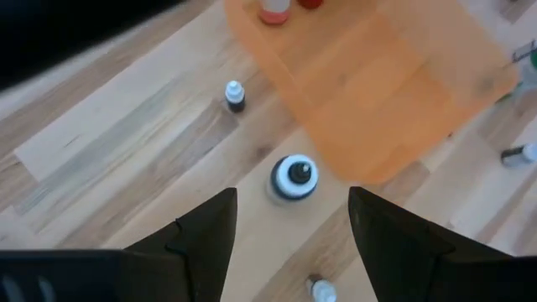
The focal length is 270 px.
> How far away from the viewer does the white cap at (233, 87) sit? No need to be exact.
251 millimetres
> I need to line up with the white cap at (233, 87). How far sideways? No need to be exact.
Left by 45 millimetres
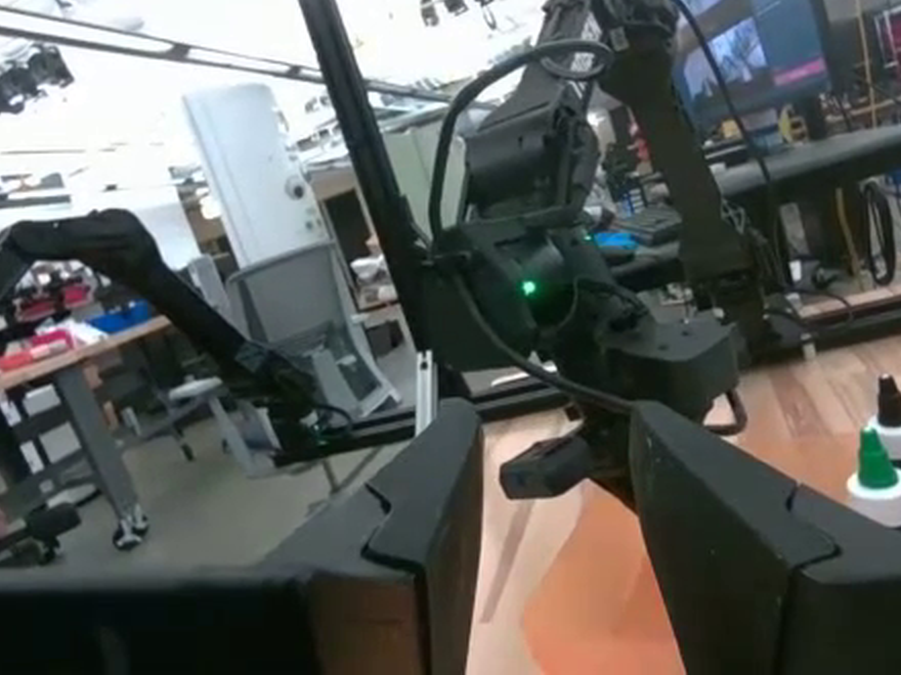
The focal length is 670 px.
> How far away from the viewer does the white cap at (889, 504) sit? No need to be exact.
276 millimetres
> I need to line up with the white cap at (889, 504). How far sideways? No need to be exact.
Right by 155 millimetres
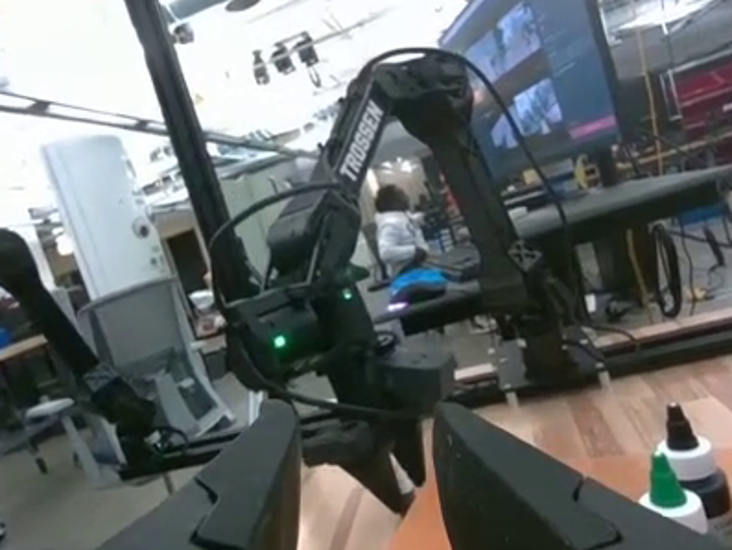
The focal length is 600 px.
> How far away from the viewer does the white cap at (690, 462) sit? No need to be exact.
321 millimetres
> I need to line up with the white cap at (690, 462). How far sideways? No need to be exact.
Right by 195 millimetres
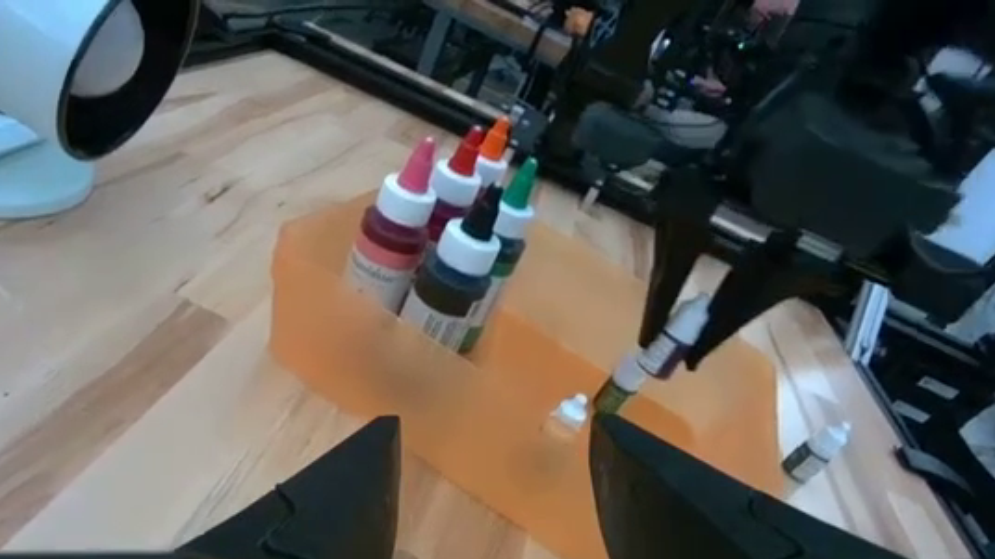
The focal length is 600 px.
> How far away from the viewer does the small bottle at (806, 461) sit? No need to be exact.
410 millimetres
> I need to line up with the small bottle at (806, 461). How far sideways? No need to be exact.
Right by 236 millimetres
